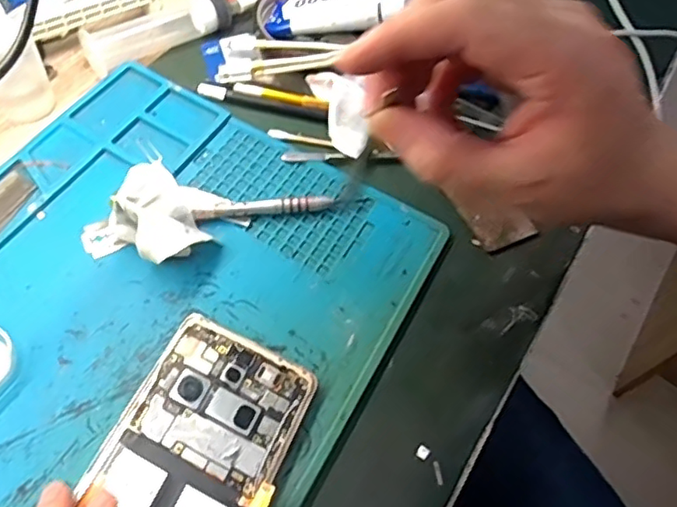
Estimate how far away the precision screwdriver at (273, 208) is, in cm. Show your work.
Edges: (191, 212), (353, 202)
True size across the line of sight: about 9.6 cm
Size in pixels = sqrt((353 - 191)^2 + (212 - 202)^2) = 162 px
Focal length: about 590 px
Depth = focal length * true size / size in pixels = 590 * 9.6 / 162 = 35.0 cm
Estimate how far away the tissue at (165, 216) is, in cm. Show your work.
Edges: (161, 157), (98, 258)
True size across the line of sight: about 6.7 cm
Size in pixels = sqrt((161 - 98)^2 + (258 - 157)^2) = 119 px
Depth = focal length * true size / size in pixels = 590 * 6.7 / 119 = 33.2 cm
